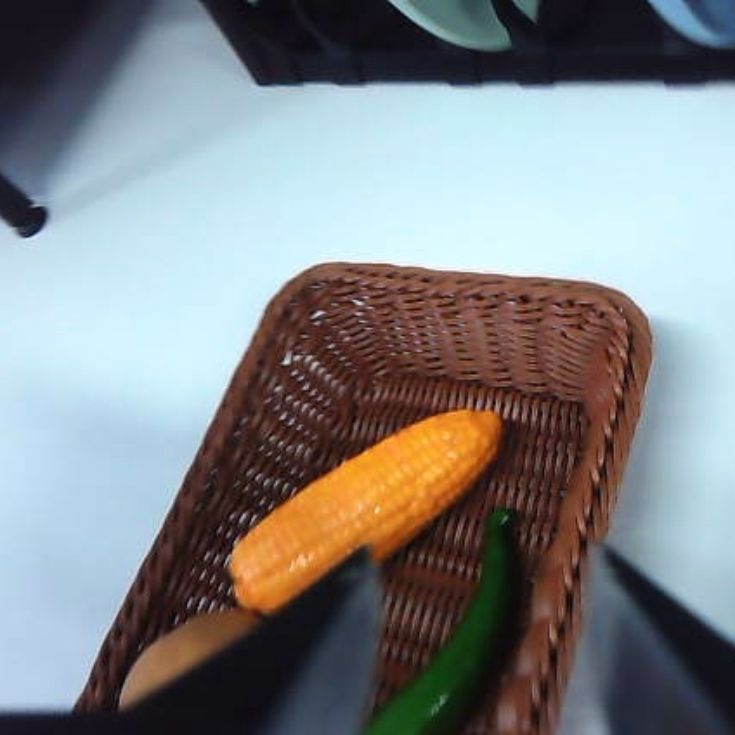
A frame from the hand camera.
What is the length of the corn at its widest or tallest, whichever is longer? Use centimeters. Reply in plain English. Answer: From one end to the other, the corn is roughly 13.3cm.
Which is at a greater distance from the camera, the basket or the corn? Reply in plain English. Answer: Comparing the corn and the basket, the more distant object is the basket.
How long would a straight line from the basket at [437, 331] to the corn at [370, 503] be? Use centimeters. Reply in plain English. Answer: The 3D distance between the basket and the corn comes to 9.8cm.
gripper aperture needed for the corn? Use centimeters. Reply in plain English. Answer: The corn measures 4.4cm across.
